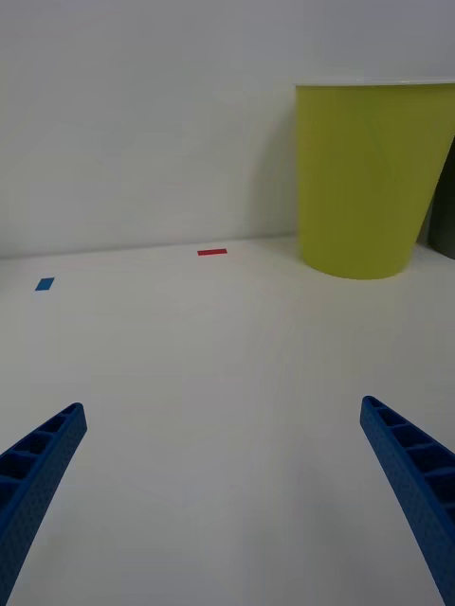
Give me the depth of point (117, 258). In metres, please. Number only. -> 0.580
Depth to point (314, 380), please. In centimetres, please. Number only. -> 33.1
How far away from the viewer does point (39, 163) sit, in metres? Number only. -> 0.527
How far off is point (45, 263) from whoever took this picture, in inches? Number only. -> 22.5
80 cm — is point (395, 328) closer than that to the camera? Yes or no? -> Yes
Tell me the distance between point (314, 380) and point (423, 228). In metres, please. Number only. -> 0.425
